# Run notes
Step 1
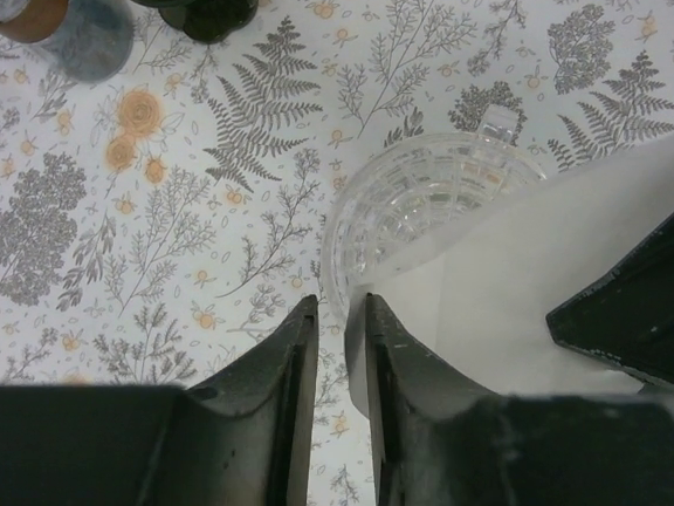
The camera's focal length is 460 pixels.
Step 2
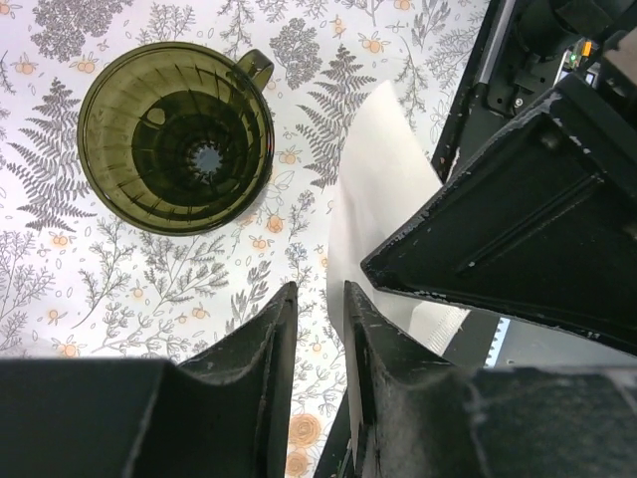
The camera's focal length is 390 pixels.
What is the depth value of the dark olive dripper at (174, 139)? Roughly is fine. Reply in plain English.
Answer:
Seen from the camera, the dark olive dripper at (174, 139) lies at a depth of 27 centimetres.
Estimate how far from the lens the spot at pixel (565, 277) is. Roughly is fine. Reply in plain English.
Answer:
The spot at pixel (565, 277) lies at roughly 11 centimetres from the camera.
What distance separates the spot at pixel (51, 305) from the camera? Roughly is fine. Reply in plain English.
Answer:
The distance between the lens and the spot at pixel (51, 305) is 41 centimetres.
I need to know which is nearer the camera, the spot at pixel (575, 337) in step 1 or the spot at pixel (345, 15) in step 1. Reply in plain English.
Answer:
Weighing the spot at pixel (575, 337) in step 1 against the spot at pixel (345, 15) in step 1 for camera distance, the nearer is the spot at pixel (575, 337) in step 1.
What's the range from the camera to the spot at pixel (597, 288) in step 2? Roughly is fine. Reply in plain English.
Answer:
In camera coordinates, the spot at pixel (597, 288) in step 2 has a depth of 10 centimetres.
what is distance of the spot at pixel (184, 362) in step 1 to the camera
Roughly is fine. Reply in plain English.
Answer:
The spot at pixel (184, 362) in step 1 is at a depth of 43 centimetres.
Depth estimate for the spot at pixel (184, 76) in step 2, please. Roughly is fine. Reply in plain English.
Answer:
From where the picture was taken, the spot at pixel (184, 76) in step 2 is about 23 centimetres away.
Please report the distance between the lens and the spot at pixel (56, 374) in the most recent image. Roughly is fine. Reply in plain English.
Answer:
The spot at pixel (56, 374) in the most recent image is at a depth of 3 centimetres.
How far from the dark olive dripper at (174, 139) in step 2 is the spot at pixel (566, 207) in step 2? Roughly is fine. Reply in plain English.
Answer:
The distance from the spot at pixel (566, 207) in step 2 to the dark olive dripper at (174, 139) in step 2 is 24 centimetres.
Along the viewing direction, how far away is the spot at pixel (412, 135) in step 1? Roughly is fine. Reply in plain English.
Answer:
From the look of it, the spot at pixel (412, 135) in step 1 is 39 centimetres from the camera.
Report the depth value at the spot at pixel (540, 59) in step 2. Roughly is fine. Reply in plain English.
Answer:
The camera sees the spot at pixel (540, 59) in step 2 at a depth of 43 centimetres.
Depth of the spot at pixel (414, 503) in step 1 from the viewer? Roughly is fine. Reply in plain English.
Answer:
In camera coordinates, the spot at pixel (414, 503) in step 1 has a depth of 7 centimetres.
